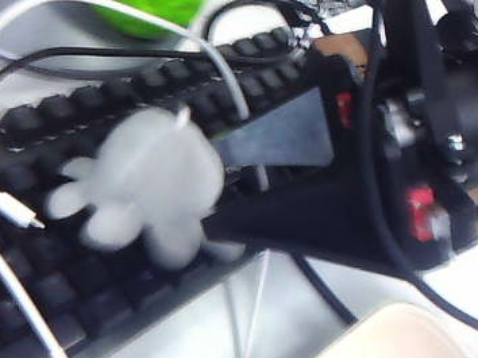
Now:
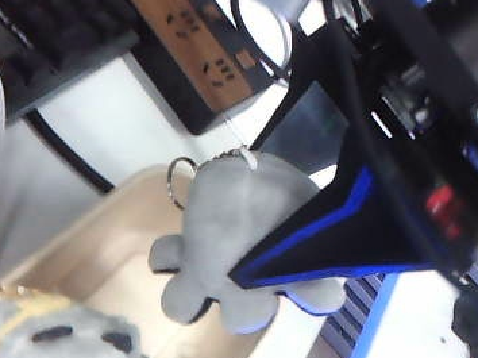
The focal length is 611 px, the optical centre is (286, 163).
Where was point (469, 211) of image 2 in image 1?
moved
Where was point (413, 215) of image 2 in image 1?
moved
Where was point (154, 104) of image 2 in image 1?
hidden
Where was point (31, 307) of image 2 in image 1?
out of view
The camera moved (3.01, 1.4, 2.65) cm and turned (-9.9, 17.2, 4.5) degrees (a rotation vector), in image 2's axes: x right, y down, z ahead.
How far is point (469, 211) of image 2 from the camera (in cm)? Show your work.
Same point in image 1: it moved, so can't triangulate
Depth by eye ~ 18.8 cm
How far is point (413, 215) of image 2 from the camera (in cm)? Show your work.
Same point in image 1: it moved, so can't triangulate
Depth by eye ~ 19.7 cm
